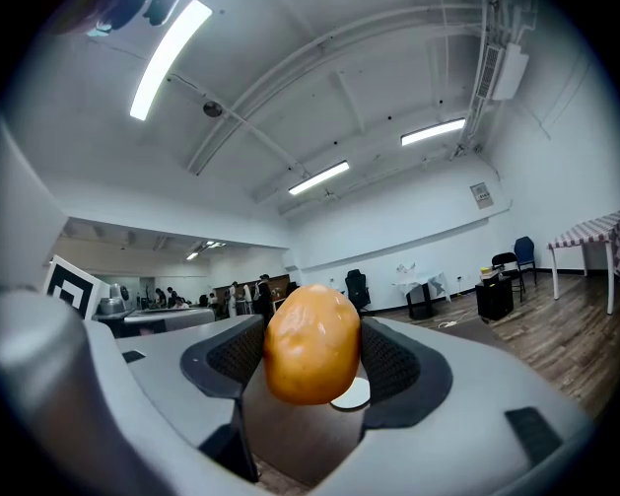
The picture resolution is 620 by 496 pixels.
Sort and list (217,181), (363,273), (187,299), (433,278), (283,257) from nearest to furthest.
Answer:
(433,278) < (217,181) < (363,273) < (283,257) < (187,299)

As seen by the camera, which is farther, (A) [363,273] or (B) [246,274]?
(B) [246,274]

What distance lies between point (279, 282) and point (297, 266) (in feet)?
3.325

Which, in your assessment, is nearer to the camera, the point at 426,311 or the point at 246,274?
the point at 426,311

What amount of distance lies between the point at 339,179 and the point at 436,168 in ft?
8.552

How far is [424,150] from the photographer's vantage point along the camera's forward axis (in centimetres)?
273.0

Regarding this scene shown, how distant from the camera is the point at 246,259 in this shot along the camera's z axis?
241.39 inches

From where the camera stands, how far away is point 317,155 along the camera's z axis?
9.721 ft

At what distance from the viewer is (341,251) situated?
4135 mm

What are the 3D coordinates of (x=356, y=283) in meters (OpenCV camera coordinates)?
(1.189, 0.916, 3.699)

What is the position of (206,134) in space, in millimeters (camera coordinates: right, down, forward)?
(-1801, -1953, 1897)

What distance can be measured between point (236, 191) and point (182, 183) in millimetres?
1312

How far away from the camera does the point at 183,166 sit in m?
2.331

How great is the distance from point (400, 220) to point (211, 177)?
182.81 inches

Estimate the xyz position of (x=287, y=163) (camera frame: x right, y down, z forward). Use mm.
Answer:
(-508, -1887, 3039)

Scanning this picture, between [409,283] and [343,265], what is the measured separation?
1942 millimetres

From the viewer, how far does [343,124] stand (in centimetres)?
226.5

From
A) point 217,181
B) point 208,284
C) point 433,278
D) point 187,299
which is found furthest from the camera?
point 208,284

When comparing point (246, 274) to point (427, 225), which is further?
point (246, 274)

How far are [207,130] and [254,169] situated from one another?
1.326 metres

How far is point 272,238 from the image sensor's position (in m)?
4.168

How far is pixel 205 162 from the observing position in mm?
2316

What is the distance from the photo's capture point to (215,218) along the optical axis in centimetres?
281.1
